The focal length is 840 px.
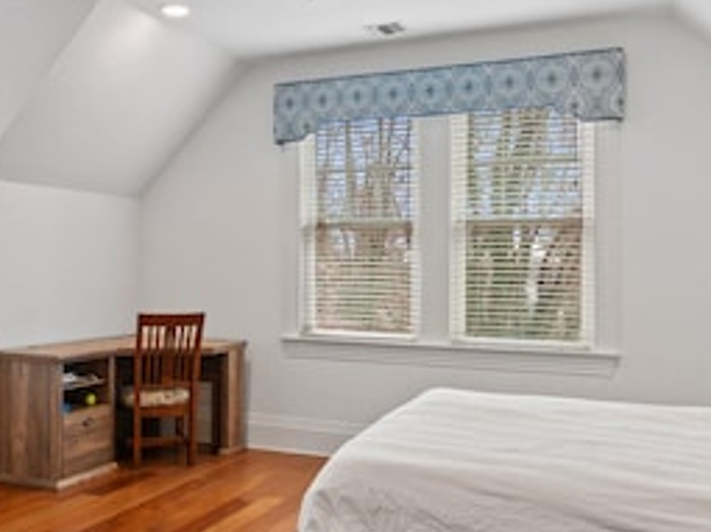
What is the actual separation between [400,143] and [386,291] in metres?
0.93

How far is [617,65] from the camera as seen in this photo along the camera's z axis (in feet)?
16.5

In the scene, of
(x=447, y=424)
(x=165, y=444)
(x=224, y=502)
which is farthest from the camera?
(x=165, y=444)

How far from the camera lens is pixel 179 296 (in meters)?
5.90

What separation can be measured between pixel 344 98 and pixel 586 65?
55.3 inches

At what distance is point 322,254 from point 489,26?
5.60ft

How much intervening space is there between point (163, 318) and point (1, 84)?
1612mm

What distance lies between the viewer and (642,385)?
505 cm

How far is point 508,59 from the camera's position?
204 inches

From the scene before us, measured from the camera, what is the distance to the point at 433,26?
5.04 metres

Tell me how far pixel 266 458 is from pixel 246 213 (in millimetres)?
1650

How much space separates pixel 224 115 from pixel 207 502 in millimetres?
2721

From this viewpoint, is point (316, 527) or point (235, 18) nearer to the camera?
point (316, 527)

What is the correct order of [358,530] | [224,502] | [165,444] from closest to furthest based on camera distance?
[358,530]
[224,502]
[165,444]

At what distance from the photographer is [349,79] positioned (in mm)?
5469

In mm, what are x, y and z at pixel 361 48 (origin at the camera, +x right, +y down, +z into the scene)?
(-5, -1362, 5462)

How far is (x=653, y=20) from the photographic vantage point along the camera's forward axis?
16.5 ft

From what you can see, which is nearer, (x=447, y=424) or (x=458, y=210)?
(x=447, y=424)

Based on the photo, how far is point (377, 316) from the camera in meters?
5.52

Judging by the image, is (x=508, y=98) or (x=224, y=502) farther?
(x=508, y=98)

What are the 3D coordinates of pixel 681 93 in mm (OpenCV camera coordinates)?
(1705, -923, 5001)

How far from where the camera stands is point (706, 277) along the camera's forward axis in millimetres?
4965

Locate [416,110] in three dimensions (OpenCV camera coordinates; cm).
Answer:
(33, -94, 533)
